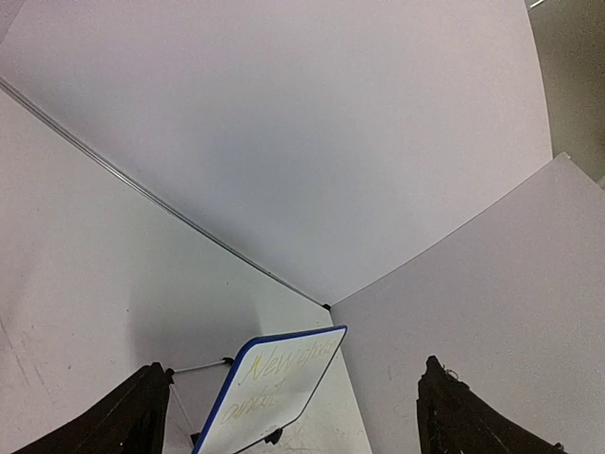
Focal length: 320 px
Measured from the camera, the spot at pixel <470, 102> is 0.637 metres away.
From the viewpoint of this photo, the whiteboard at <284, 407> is 0.439 metres away.
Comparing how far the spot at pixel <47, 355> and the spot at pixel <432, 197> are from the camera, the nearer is the spot at pixel <47, 355>.
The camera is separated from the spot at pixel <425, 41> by 0.528 metres.
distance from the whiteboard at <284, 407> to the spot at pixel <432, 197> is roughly 0.647 metres
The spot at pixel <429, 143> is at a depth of 0.696 metres.
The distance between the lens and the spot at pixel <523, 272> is 0.746 metres.
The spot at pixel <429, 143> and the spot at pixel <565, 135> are 0.620 metres apart.
